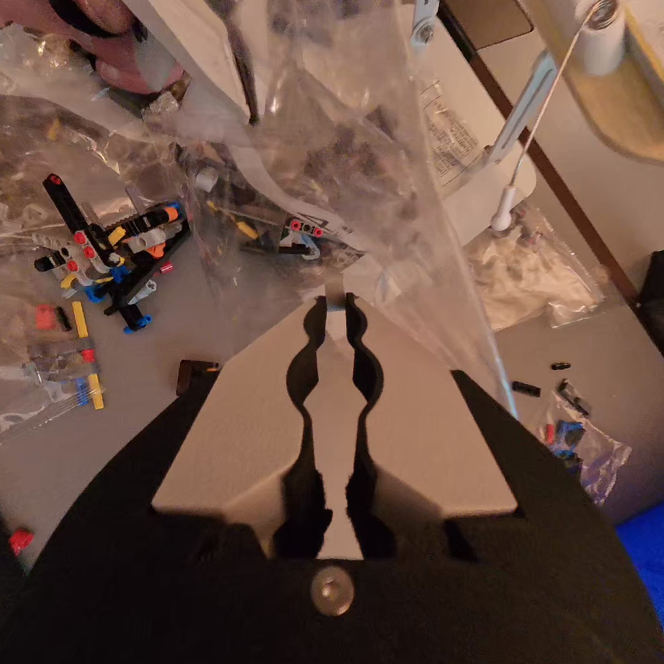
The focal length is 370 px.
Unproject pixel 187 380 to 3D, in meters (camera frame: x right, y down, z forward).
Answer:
(-0.094, 0.032, 0.242)

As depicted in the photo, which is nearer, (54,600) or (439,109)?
(54,600)

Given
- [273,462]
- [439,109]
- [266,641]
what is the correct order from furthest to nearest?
[439,109]
[273,462]
[266,641]

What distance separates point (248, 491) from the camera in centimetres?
6.5

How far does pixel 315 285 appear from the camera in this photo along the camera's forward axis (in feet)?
0.924

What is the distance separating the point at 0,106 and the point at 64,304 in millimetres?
137

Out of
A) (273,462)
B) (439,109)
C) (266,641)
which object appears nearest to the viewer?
(266,641)

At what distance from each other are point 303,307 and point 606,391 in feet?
1.092

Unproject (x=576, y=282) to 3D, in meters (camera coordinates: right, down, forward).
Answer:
(0.203, -0.041, 0.304)

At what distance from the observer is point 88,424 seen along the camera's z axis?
232 mm

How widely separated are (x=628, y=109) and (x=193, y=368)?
10.62 inches

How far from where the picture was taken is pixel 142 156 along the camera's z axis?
0.889 feet

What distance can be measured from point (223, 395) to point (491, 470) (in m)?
0.059

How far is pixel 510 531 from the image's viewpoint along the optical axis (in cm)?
6.0

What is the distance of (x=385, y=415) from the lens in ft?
0.268

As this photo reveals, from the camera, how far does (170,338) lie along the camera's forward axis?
25.4cm

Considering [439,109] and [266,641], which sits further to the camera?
[439,109]

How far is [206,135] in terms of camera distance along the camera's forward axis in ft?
0.570

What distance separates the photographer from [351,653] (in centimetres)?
4.3

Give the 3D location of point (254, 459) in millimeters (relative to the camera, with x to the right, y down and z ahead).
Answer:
(-15, 25, 72)

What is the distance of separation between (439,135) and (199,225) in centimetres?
21.3

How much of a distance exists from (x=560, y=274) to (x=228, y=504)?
12.88 inches
